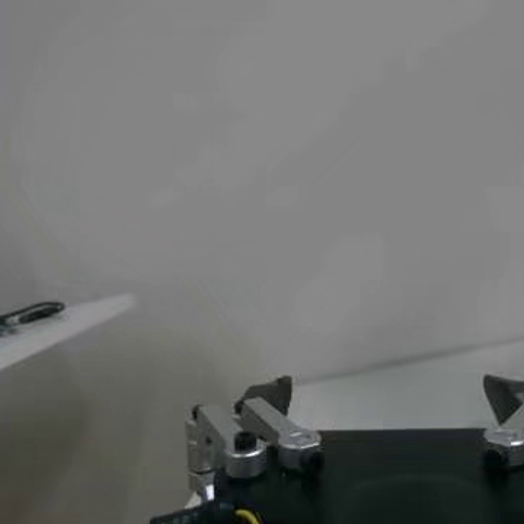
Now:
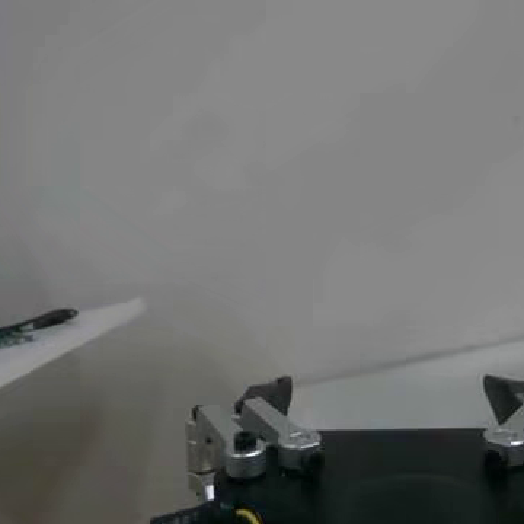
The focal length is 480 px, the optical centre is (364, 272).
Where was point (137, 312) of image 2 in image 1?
[127, 306]
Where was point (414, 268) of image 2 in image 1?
[410, 266]
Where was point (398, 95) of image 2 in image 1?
[395, 90]
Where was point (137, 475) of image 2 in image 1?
[125, 474]
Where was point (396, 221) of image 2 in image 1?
[392, 218]
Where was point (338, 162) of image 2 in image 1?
[334, 157]
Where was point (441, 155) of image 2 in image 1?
[439, 151]
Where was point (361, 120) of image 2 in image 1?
[358, 114]
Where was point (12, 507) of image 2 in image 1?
out of view
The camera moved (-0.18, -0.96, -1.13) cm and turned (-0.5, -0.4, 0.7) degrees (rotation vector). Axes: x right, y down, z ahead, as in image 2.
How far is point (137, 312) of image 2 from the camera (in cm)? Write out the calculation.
Same point in image 1: (127, 306)
Lens distortion: small
Corrected for the turn = (127, 306) rotated by (0.5, 0.4, -0.7) degrees = (132, 305)
Parallax in y = 305 - 312 = -7 px, too small to triangulate
Estimated depth ≈ 64.4 cm
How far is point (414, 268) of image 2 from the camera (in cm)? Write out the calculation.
Same point in image 1: (410, 266)
Lens distortion: small
Corrected for the turn = (410, 266) rotated by (0.5, 0.4, -0.7) degrees = (413, 261)
Parallax in y = 261 - 268 = -7 px, too small to triangulate
Estimated depth ≈ 71.7 cm
